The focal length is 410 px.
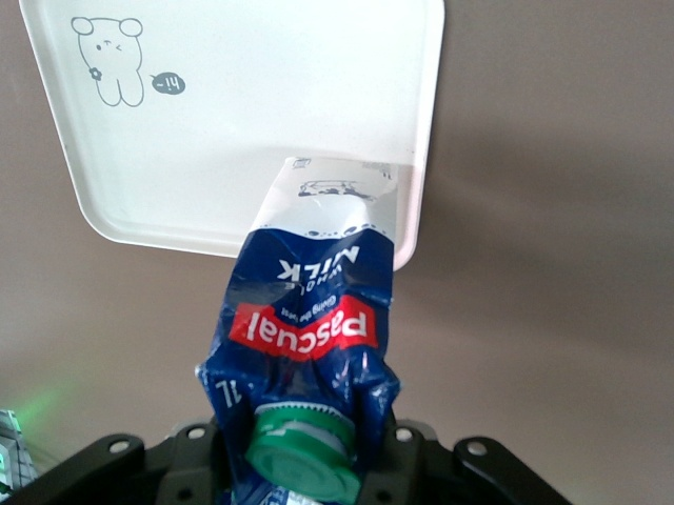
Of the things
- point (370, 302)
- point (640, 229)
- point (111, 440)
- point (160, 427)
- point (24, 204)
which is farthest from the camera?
point (160, 427)

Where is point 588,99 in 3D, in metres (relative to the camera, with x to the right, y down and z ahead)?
(0.161, -0.101, 0.262)

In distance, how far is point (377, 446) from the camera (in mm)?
113

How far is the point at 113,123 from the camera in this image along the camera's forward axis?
0.337 metres

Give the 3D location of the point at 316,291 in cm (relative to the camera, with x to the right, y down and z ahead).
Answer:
(-0.8, 1.4, 14.9)

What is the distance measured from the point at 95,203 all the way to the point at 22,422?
0.415m

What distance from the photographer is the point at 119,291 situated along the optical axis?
424 millimetres

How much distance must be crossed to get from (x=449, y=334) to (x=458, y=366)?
3.8cm

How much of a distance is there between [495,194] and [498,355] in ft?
0.495

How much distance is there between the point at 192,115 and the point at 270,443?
0.927ft

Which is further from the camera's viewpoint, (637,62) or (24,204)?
(24,204)

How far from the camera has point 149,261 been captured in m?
0.397

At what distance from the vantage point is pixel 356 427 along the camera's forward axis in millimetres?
118

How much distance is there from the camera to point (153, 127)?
33.2 centimetres

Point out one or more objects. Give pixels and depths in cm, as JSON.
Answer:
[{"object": "tray", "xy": [212, 117], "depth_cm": 31.8}, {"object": "milk", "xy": [306, 337], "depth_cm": 13.6}]

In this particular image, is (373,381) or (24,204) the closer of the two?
(373,381)

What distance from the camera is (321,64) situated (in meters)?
0.284

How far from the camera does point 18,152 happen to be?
0.370 m
